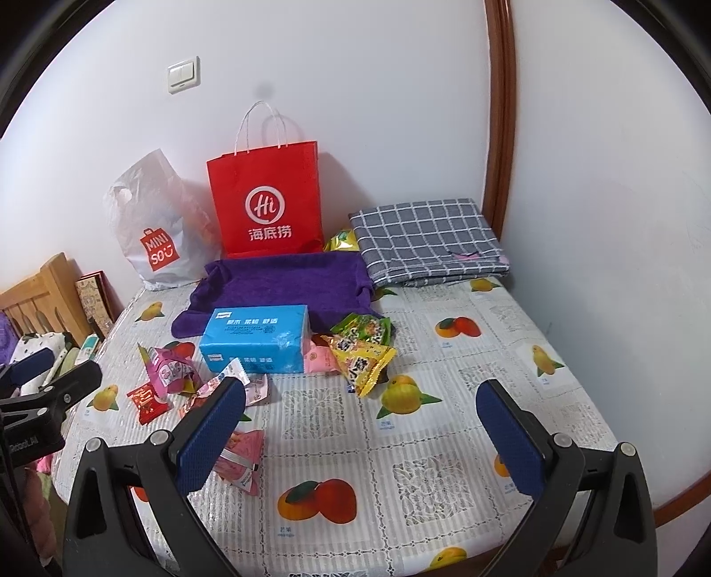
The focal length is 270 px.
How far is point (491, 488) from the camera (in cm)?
22.5
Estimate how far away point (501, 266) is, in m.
0.569
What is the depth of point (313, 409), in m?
0.322
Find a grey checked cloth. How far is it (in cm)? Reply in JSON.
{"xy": [421, 243], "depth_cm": 59.8}
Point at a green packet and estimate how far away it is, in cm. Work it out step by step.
Location: (364, 327)
Endpoints: (339, 322), (390, 332)
Apparent size = sqrt((390 - 339)^2 + (332 - 322)^2) = 52 px
Physical size: about 7.7 cm
Depth = focal length * physical size / apparent size = 270 * 7.7 / 52 = 40.0 cm
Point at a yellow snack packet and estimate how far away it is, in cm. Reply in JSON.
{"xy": [361, 361], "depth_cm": 32.4}
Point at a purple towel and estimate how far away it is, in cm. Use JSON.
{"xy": [332, 283], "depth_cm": 54.7}
